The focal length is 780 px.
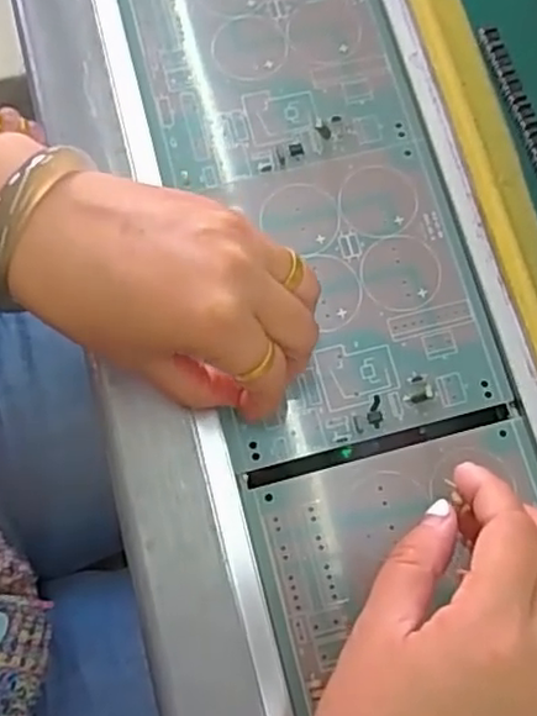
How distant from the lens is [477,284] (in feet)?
1.119

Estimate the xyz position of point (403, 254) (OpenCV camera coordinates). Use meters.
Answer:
(0.061, -0.046, 0.348)

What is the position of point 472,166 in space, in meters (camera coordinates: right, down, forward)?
(0.092, -0.086, 0.347)

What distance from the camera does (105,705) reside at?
1.413 feet

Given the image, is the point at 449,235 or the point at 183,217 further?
the point at 449,235

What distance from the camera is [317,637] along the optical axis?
11.94 inches

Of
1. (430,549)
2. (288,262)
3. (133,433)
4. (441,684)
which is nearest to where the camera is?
(441,684)

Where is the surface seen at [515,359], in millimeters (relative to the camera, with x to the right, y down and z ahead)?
(106, 1, 327)

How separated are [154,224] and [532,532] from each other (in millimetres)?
160

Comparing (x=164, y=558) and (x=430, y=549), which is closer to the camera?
(x=430, y=549)

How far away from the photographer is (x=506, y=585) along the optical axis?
0.748 feet

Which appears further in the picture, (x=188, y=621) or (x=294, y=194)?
(x=294, y=194)

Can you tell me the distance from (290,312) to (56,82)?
17.1 cm

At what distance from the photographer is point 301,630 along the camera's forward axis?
0.305 m

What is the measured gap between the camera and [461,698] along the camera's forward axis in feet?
0.710

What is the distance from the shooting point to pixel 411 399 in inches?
12.90

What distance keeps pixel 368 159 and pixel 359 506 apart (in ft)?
0.522

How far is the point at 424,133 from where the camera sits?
36.1cm

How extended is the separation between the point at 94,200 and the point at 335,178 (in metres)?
0.129

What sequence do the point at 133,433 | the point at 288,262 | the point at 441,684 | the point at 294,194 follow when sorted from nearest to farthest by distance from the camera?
1. the point at 441,684
2. the point at 288,262
3. the point at 133,433
4. the point at 294,194

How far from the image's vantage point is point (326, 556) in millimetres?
314

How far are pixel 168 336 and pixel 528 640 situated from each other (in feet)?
0.483

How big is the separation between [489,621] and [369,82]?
25.6 centimetres
